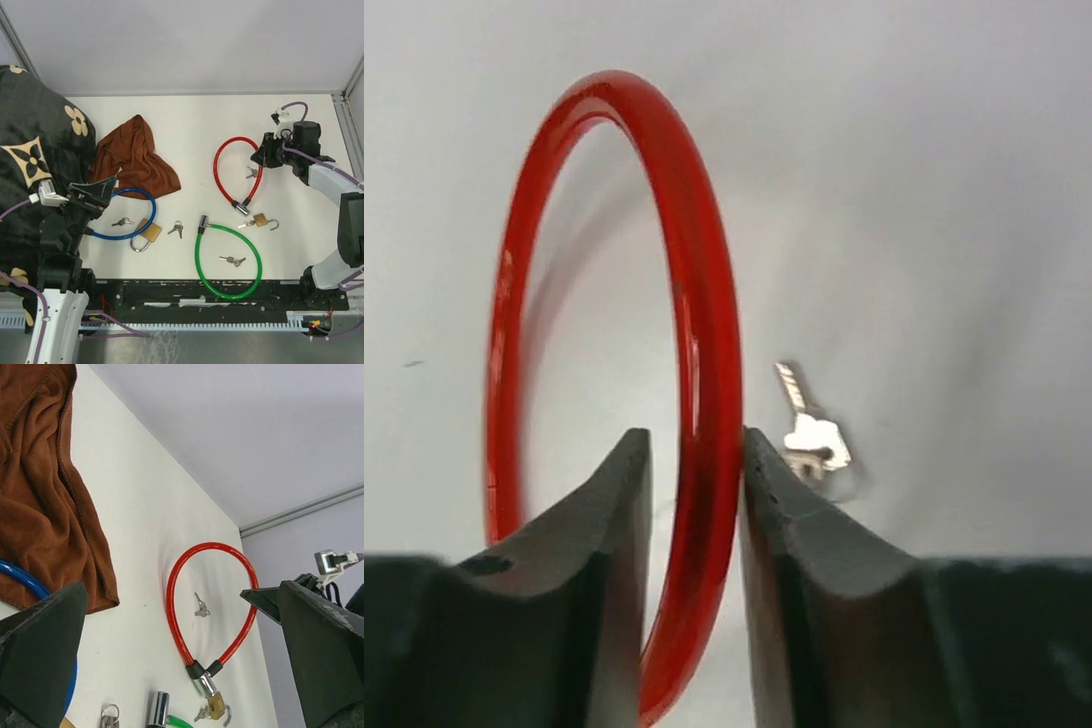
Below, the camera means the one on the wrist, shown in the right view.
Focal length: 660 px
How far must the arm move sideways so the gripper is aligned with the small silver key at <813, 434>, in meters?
The off-center distance of the small silver key at <813, 434> from the gripper centerline is 0.041 m to the right.
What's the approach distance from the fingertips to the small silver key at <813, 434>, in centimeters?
Looking down the gripper's axis, the fingertips are behind the small silver key at <813, 434> by 4.5 cm.
